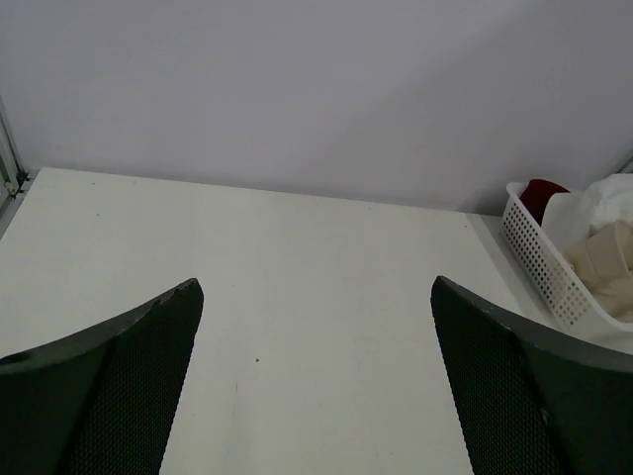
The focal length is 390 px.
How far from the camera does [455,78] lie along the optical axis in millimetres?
629

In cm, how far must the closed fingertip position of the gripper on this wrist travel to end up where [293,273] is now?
45.6

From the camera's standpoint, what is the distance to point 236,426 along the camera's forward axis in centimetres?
43.0

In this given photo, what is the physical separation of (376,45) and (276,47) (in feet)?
0.485

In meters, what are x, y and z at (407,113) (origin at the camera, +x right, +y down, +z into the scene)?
(0.151, -0.219, 0.662)

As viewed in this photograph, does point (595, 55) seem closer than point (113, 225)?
No

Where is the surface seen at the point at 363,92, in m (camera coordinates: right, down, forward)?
(0.070, -0.238, 0.620)

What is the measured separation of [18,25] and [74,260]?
0.299 meters

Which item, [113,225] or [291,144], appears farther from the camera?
[291,144]

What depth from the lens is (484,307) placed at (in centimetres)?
11.0

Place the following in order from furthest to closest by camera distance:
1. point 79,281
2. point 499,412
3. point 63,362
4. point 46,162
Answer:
point 46,162 → point 79,281 → point 499,412 → point 63,362

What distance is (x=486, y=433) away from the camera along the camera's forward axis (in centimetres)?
10.1

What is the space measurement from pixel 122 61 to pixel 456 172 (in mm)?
614

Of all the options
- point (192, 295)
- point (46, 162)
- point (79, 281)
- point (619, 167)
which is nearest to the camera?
point (192, 295)

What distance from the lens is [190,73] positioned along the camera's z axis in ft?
1.810

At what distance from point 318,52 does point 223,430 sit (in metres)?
0.514

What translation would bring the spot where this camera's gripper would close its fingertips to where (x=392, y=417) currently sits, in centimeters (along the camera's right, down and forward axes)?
(9.3, 20.6, 33.7)

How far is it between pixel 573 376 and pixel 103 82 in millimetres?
638

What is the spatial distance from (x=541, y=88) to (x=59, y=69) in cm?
75.7

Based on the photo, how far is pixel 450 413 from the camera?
1.682 feet

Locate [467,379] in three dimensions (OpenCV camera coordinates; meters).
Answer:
(0.044, 0.041, 0.114)

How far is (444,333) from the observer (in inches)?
5.26

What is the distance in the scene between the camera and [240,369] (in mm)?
475

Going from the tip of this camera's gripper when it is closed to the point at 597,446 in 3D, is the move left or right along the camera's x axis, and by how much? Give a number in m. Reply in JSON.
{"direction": "right", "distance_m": 0.048}

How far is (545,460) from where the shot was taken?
0.253 ft

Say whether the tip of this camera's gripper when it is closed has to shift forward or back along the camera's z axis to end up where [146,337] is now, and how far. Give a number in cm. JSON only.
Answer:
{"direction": "back", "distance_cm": 4.8}
